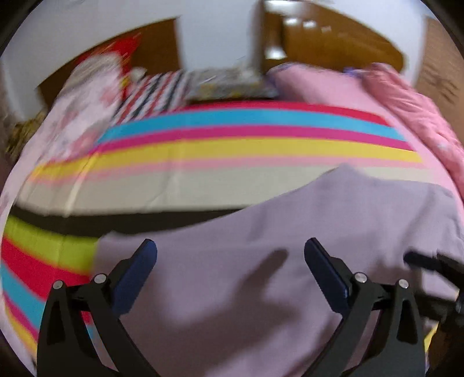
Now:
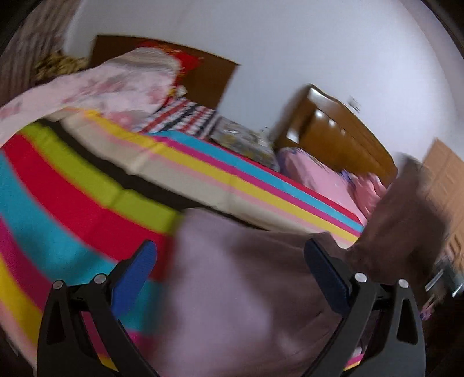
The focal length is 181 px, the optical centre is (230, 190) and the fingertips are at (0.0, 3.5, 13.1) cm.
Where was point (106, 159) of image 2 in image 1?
[49, 214]
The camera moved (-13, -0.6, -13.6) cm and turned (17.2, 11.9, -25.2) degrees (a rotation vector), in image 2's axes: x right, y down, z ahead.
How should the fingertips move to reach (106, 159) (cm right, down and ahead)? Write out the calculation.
Match in image 1: (49, 214)
Lens distortion: too large to triangulate
Depth ≈ 25.8 cm
Right of the camera ≈ -21.8 cm
Down from the camera ≈ -5.5 cm
From the fingertips = (right, down, depth) − fingertips = (-21.8, -5.5, 25.8) − (0.0, 3.5, 13.1) = (-21.8, -9.0, 12.7) cm
Would closing now pinch that exact spot? no
